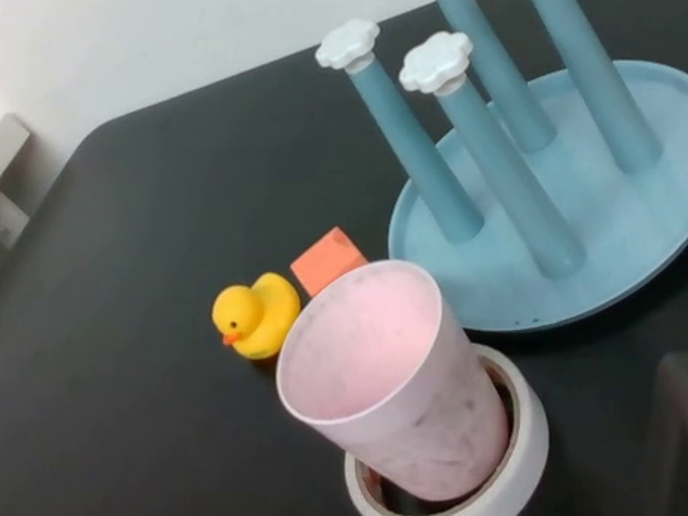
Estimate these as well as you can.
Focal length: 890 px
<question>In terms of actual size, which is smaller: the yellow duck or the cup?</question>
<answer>yellow duck</answer>
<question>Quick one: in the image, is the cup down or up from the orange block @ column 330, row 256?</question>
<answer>down</answer>
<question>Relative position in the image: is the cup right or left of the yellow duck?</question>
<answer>right</answer>
